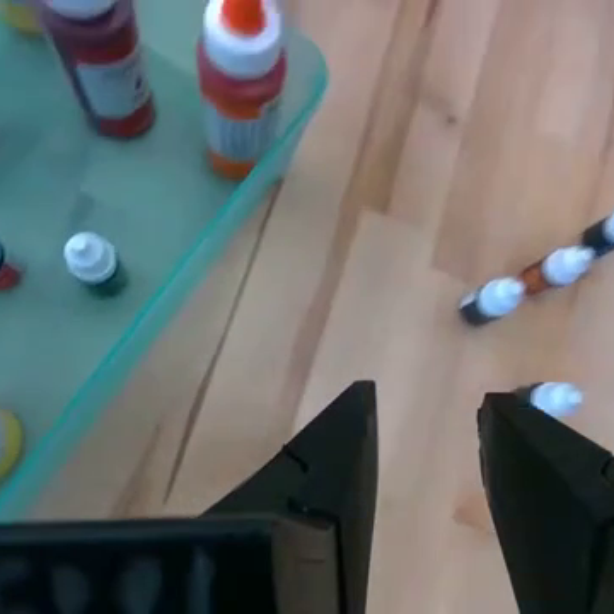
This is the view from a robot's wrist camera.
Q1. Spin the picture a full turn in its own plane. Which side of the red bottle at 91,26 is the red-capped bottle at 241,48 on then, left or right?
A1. right

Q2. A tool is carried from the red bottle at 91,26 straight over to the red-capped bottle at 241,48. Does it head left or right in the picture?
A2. right

